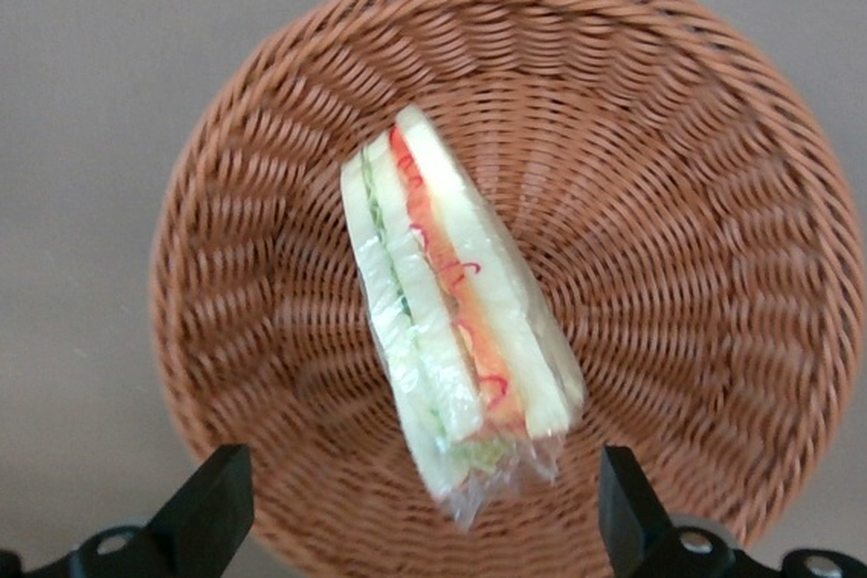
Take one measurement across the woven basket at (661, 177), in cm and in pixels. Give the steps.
Actual span: about 28.9 cm
Edges: (177, 421), (829, 148)
Apparent span = sqrt((829 - 177)^2 + (421 - 148)^2) = 707 px
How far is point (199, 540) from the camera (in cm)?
12.0
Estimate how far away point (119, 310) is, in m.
0.304
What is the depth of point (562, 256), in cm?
27.9
